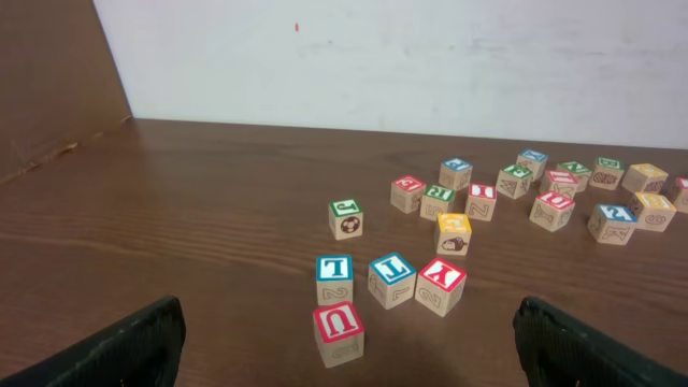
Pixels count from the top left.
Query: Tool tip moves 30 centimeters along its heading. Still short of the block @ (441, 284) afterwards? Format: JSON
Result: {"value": false}
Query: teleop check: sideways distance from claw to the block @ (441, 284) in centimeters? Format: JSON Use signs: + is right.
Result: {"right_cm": 7.7}
